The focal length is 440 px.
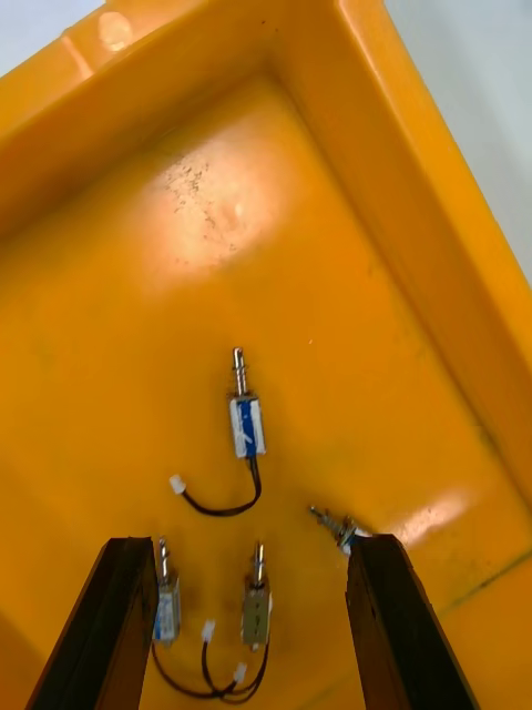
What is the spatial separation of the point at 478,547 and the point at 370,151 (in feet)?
0.739

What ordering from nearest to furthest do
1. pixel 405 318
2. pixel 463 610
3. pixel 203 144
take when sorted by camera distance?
pixel 203 144 < pixel 405 318 < pixel 463 610

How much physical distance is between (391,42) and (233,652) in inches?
11.67

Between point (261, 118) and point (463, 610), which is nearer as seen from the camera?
point (261, 118)

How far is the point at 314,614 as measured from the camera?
24.5cm

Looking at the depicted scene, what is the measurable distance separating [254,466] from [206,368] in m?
0.054

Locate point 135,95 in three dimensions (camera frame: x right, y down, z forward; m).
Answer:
(-0.045, -0.093, 0.161)

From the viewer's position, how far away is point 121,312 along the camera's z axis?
8.34 inches

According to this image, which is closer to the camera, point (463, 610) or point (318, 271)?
point (318, 271)

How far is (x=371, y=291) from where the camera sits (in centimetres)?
22.4

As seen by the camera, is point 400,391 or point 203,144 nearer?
point 203,144

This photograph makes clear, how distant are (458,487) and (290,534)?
9.8 centimetres

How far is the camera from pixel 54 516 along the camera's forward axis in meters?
0.222

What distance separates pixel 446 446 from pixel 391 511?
0.047 m

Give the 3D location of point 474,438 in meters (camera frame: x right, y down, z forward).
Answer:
(0.122, 0.053, 0.241)

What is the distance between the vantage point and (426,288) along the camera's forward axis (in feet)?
0.662

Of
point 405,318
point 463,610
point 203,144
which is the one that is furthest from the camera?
point 463,610

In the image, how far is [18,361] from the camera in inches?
8.27

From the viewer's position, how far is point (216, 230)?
0.694 feet

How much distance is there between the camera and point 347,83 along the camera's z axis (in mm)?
159

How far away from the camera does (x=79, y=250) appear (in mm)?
206

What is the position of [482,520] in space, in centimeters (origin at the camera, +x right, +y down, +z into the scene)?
(13.1, 10.1, 24.8)

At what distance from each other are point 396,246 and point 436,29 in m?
0.113
